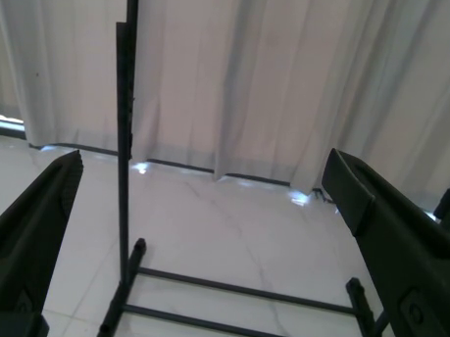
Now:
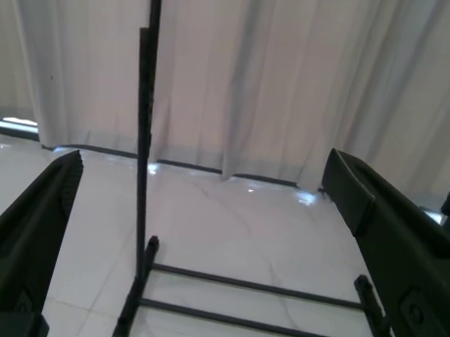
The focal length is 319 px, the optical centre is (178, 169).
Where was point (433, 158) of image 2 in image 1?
[428, 157]
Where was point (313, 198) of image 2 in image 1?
[306, 198]
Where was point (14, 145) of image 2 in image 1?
[0, 144]
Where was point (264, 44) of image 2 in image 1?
[255, 41]
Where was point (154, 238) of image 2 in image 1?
[141, 241]
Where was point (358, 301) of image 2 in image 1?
[349, 305]
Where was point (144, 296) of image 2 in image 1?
[129, 302]
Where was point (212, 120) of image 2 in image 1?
[203, 118]
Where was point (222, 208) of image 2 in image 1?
[212, 209]
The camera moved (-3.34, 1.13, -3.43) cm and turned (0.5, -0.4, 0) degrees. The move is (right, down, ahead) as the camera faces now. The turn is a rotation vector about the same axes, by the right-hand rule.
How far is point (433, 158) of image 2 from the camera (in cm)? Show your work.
Match in image 1: (428, 157)
Lens distortion: small
Without the rotation = (428, 157) rotated by (-0.5, 0.4, 0) degrees = (432, 160)
Parallax in y = 160 - 158 = 2 px, too small to triangulate
Depth ≈ 137.0 cm
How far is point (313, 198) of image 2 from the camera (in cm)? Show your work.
Match in image 1: (306, 198)
Lens distortion: small
Without the rotation = (306, 198) rotated by (-0.5, 0.4, 0) degrees = (309, 201)
Parallax in x = 309 - 313 = -4 px, too small to triangulate
Depth ≈ 151.4 cm
